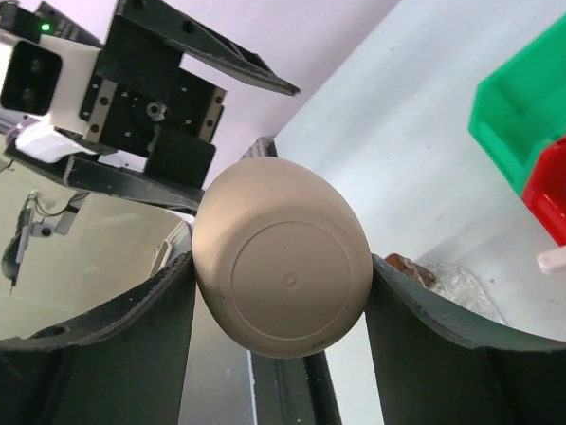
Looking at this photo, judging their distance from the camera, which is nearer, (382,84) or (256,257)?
(256,257)

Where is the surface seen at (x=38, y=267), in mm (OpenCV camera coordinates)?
(-1155, 262, 1736)

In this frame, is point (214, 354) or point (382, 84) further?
point (214, 354)

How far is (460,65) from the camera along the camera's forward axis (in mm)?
546

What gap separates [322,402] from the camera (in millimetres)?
508

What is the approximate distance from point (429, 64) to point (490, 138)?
23.6cm

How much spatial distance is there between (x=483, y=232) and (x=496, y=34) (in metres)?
0.30

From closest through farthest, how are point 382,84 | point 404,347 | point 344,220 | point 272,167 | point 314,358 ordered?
point 404,347 < point 344,220 < point 272,167 < point 314,358 < point 382,84

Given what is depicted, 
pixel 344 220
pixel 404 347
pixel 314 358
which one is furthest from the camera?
pixel 314 358

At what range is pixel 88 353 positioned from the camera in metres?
0.06

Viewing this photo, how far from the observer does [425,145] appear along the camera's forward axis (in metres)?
0.54

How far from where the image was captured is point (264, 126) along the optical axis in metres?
0.95

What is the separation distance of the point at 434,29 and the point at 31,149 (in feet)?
2.13

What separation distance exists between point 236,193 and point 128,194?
16.0cm

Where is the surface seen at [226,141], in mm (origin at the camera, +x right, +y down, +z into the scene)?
(-148, -184, 970)

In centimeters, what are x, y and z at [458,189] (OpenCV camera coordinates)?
(22.3, -3.0, 46.8)

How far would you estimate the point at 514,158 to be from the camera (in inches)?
15.15

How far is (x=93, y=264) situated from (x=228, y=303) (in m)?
2.02

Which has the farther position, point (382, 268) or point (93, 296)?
point (93, 296)

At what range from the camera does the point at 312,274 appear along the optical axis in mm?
115

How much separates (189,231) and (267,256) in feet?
3.35

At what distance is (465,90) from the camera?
1.707 ft

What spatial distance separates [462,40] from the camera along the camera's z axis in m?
0.56
